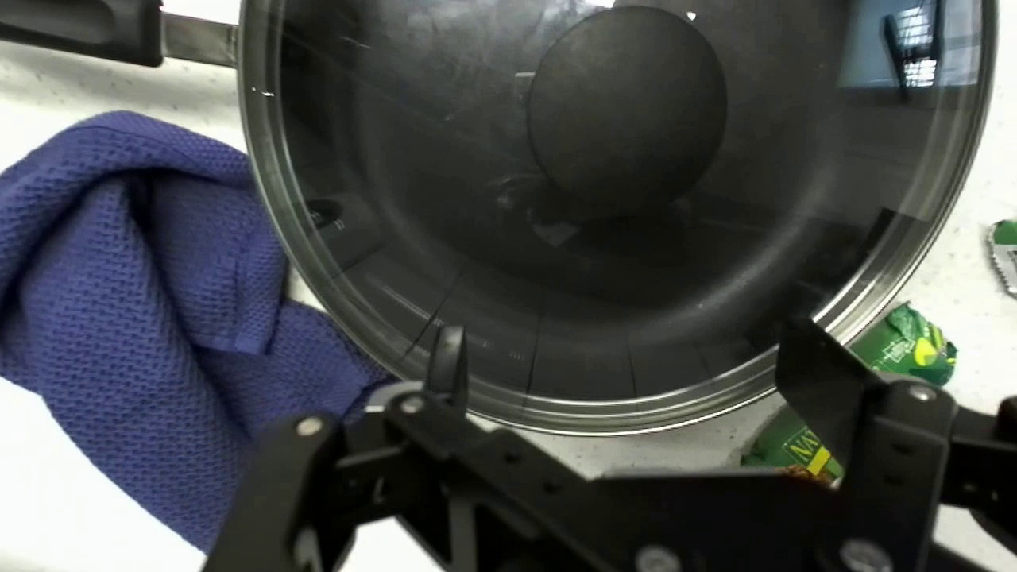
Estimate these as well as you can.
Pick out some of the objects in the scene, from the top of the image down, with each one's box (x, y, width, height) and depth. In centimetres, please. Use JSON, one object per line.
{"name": "blue cloth", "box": [0, 112, 386, 439], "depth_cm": 27.0}
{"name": "green snack wrapper", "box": [741, 304, 216, 180], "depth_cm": 28.6}

